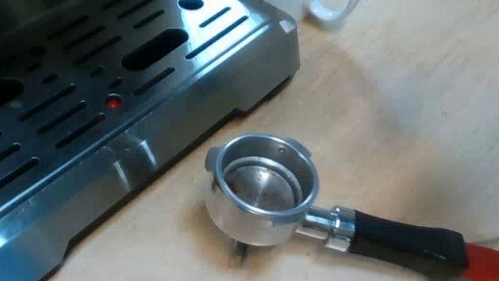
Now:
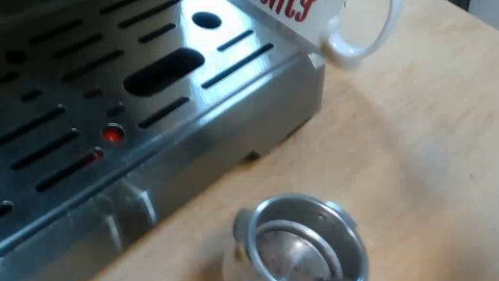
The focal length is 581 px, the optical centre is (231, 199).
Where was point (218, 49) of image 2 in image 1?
[200, 26]
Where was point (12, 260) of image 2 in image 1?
[40, 197]
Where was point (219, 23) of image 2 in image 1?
[201, 4]
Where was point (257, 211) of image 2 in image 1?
[224, 148]
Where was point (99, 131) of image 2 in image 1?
[102, 100]
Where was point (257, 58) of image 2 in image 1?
[233, 29]
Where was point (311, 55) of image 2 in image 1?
[282, 22]
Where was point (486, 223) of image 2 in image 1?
[455, 152]
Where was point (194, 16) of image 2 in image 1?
[180, 1]
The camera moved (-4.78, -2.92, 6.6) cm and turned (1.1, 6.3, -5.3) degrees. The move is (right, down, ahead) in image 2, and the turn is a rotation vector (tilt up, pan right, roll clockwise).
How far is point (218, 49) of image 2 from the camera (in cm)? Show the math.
In image 1: (200, 26)
Lens distortion: small
Without the rotation = (200, 26) rotated by (-1.1, -6.3, 5.3) degrees = (152, 31)
Disparity in x = 152 - 218 = -66 px
Pixels from centre = 152 - 231 = -79 px
Depth = (focal length · move right - pixels from centre · move ahead) / disparity = (581 · (-4.78) - (-79) · 6.6) / (-66) = (-2777.18 - (-521.4)) / (-66) = -2255.78 / (-66) = 34.2 cm
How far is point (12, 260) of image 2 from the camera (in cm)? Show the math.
In image 1: (40, 197)
Lens distortion: small
Without the rotation = (40, 197) rotated by (-1.1, -6.3, 5.3) degrees = (-33, 187)
Disparity in y = 187 - 260 = -73 px
Pixels from centre = 187 - 199 = -12 px
Depth = (focal length · move down - pixels from centre · move ahead) / disparity = (581 · (-2.92) - (-12) · 6.6) / (-73) = (-1696.52 - (-79.2)) / (-73) = -1617.32 / (-73) = 22.2 cm
